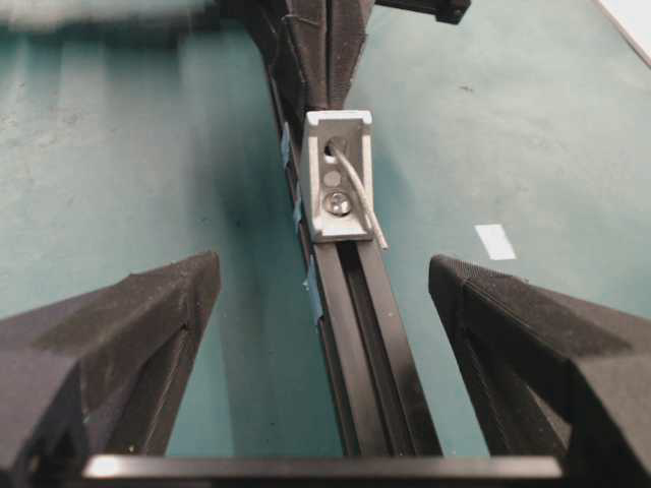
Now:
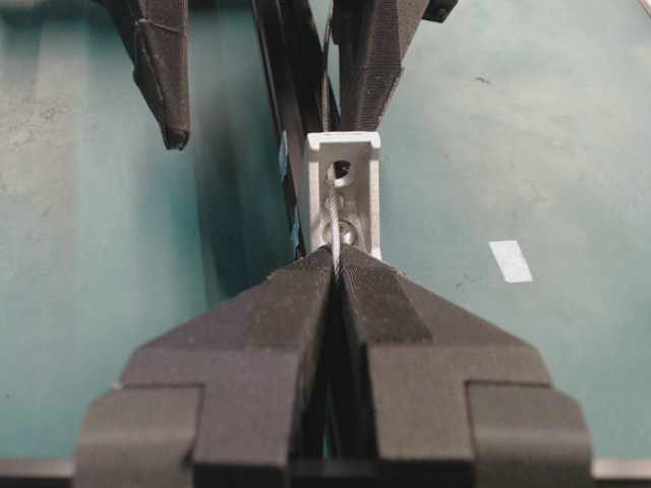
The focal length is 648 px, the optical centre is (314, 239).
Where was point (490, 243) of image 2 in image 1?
[476, 226]
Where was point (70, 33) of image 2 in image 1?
[89, 51]
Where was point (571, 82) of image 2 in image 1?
[548, 90]
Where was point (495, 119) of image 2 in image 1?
[479, 122]
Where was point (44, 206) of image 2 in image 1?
[67, 197]
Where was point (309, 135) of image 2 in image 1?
[309, 113]
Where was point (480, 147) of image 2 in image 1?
[466, 146]
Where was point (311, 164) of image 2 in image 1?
[311, 139]
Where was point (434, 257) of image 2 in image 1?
[425, 239]
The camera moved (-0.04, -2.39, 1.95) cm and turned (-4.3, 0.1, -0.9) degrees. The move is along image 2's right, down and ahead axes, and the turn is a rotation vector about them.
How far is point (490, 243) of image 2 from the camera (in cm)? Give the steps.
In image 1: (476, 226)
Lens distortion: small
With the camera's turn undone = (476, 226) rotated by (4.3, -0.1, 0.9) degrees = (476, 180)
Disparity in y = 180 - 243 = -63 px
Pixels from centre = 180 - 239 = -59 px
Depth = (focal length * move down - pixels from centre * move ahead) / disparity = (648 * (-2.39) - (-59) * 1.95) / (-63) = (-1548.72 - (-115.05)) / (-63) = -1433.67 / (-63) = 22.8 cm
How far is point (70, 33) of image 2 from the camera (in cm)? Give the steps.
In image 1: (89, 51)
Lens distortion: small
With the camera's turn undone = (89, 51) rotated by (4.3, -0.1, 0.9) degrees = (85, -7)
Disparity in y = -7 - 33 = -40 px
Pixels from centre = -7 - 239 = -246 px
Depth = (focal length * move down - pixels from centre * move ahead) / disparity = (648 * (-2.39) - (-246) * 1.95) / (-40) = (-1548.72 - (-479.7)) / (-40) = -1069.02 / (-40) = 26.7 cm
